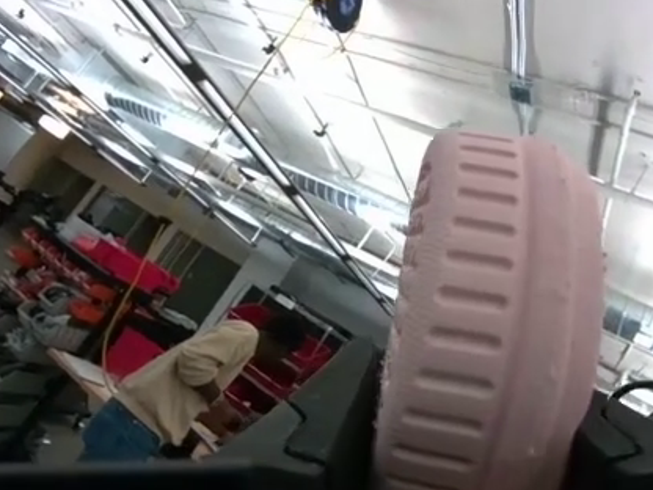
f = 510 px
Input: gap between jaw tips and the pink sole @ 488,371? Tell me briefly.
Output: The gap between the jaw tips and the pink sole @ 488,371 is about 45 millimetres.
